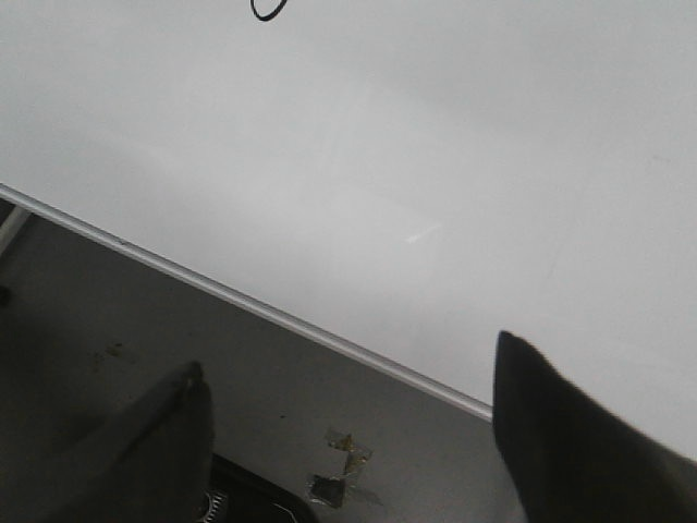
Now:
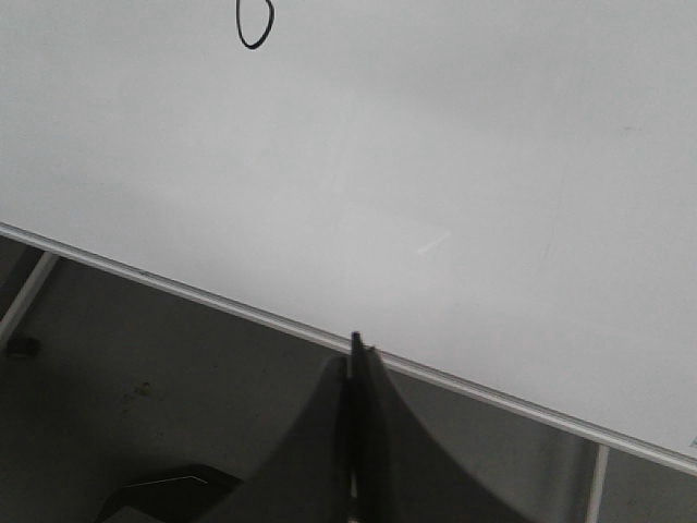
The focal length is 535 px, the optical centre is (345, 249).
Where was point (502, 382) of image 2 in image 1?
[482, 392]
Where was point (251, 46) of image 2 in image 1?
[262, 17]
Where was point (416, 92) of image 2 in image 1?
[432, 88]
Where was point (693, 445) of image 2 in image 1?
hidden
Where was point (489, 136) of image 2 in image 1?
[502, 144]
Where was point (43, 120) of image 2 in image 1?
[30, 70]
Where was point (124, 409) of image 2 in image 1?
[94, 367]
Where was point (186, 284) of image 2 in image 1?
[168, 258]
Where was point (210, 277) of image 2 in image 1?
[194, 253]
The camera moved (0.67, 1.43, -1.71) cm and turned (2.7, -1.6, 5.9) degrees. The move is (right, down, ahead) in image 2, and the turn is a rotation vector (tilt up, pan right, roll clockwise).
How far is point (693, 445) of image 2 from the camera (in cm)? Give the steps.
Same point in image 1: hidden, so can't triangulate
Depth by eye ≈ 42.4 cm
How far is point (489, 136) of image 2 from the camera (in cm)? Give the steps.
Same point in image 1: (502, 144)
Lens distortion: small
Without the rotation = (502, 144) rotated by (-2.7, 1.6, -5.9) degrees = (507, 153)
Parallax in x = 507 - 489 = 18 px
Pixels from centre = 507 - 345 = 162 px
Depth = (focal length × move right - pixels from centre × move ahead) / parallax = (535 × 0.67 - 162 × (-1.71)) / 18 = (358.45 - (-277.02)) / 18 = 635.47 / 18 = 35.3 cm
